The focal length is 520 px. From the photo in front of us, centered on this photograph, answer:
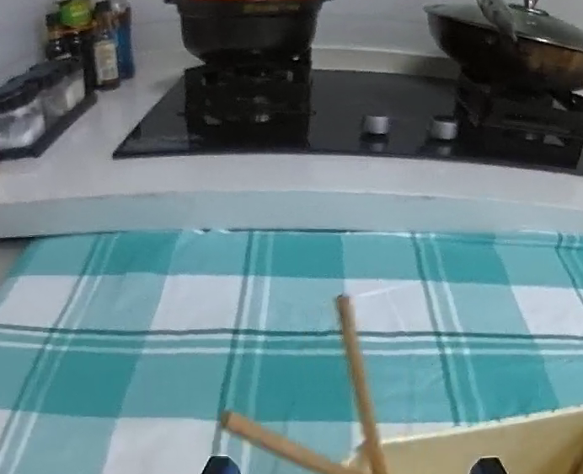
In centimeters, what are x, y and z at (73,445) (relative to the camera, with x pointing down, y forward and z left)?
(14.2, 33.1, 16.2)

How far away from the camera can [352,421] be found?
0.350m

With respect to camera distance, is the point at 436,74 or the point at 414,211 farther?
the point at 436,74

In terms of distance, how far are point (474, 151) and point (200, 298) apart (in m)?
0.390

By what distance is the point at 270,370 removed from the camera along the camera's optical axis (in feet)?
1.291

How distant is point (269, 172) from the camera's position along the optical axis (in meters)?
0.572

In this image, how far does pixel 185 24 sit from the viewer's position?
2.312 feet

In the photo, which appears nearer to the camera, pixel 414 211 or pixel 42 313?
pixel 42 313

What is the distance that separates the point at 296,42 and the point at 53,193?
39.4cm

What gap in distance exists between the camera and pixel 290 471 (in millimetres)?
315

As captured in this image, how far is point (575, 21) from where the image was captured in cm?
92.3

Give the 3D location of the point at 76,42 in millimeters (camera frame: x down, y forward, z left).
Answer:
(-367, 851, 394)

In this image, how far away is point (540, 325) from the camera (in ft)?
1.428

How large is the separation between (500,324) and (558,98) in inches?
18.66

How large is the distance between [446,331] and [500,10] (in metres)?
0.330

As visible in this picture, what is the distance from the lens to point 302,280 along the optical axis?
19.32 inches

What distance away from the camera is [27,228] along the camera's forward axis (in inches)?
21.92

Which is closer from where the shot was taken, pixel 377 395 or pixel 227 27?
pixel 377 395

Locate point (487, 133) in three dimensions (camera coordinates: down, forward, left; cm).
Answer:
(-15.4, 69.3, -27.0)

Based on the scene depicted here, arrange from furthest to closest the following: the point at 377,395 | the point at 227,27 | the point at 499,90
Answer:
the point at 499,90 > the point at 227,27 > the point at 377,395

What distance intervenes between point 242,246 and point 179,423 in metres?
0.222

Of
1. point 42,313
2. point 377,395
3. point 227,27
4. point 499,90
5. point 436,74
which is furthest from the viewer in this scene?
point 436,74

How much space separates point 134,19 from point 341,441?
0.942 m
